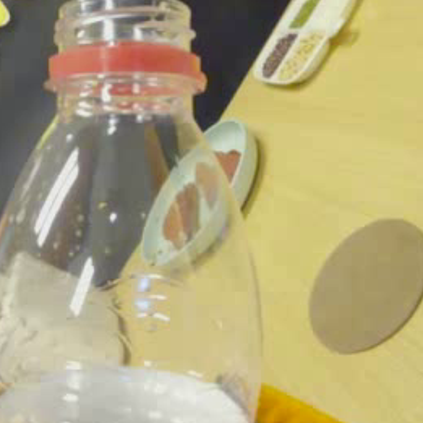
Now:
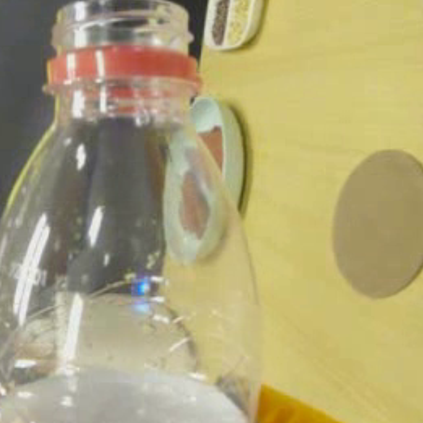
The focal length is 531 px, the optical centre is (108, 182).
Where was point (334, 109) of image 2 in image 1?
[356, 165]
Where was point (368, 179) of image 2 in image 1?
[370, 240]
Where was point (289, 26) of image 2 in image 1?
[344, 81]
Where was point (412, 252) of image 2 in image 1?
[389, 317]
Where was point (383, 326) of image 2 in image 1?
[336, 379]
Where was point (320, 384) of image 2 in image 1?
hidden
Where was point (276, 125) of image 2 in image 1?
[295, 167]
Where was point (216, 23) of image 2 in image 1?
[271, 57]
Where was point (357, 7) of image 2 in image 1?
[419, 80]
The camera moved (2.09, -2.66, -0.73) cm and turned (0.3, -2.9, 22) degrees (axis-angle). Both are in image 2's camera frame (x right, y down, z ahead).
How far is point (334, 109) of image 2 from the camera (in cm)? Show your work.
Match in image 1: (356, 165)
Lens distortion: too large to triangulate
Estimated depth ≈ 42.5 cm
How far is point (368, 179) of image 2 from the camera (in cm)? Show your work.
Match in image 1: (370, 240)
Lens distortion: too large to triangulate
Estimated depth ≈ 35.5 cm
